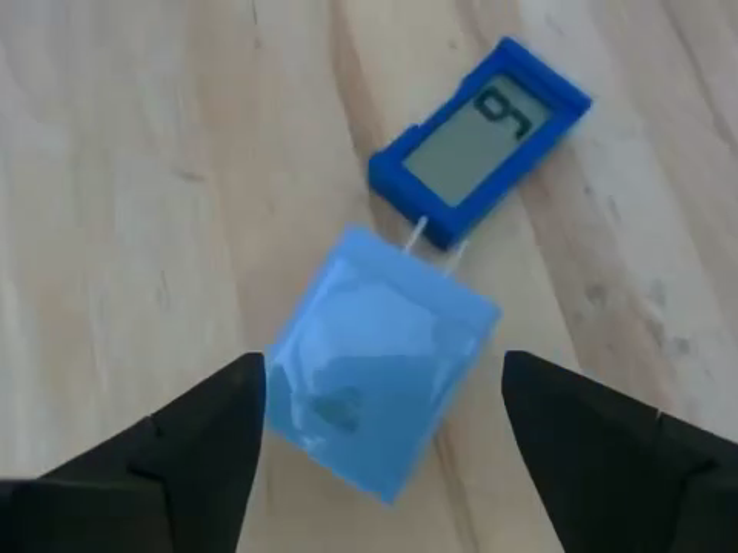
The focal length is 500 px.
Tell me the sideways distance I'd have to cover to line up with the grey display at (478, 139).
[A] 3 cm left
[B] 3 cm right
[B]
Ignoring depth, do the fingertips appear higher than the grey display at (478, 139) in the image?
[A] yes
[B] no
[B]
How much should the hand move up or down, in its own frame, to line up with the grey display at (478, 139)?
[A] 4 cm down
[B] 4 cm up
[B]
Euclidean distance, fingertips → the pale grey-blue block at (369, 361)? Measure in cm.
1 cm
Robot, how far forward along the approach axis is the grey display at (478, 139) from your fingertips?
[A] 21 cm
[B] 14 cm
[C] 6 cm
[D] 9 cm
[C]
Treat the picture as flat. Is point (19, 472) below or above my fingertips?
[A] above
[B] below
[B]
